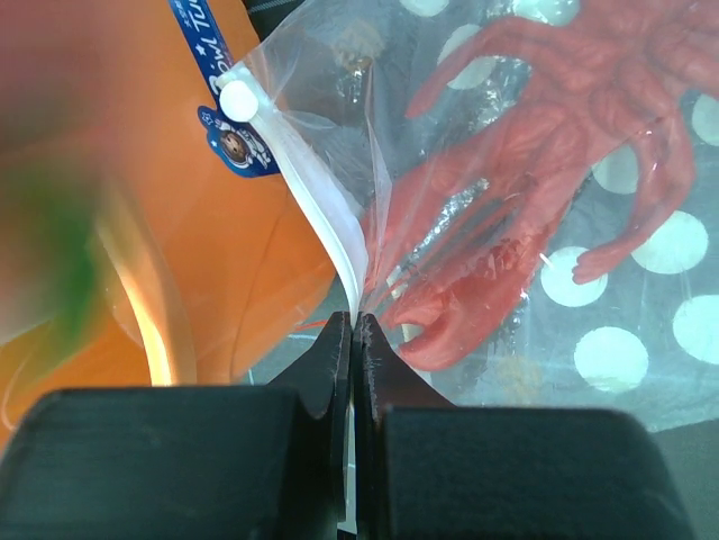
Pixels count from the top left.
> please estimate depth for pixel (539,349)
[1] 86 mm
[2] 52 mm
[3] 145 mm
[4] 242 mm
4
> distance camera pixel (305,276)
[1] 440 mm
[2] 203 mm
2
> Estimate the distance between the camera and pixel (26,487).
[1] 30 mm
[2] 57 mm
1
> Is pixel (677,345) nearer to the camera than pixel (201,336), or the other way round?
[1] pixel (677,345)
[2] pixel (201,336)
2
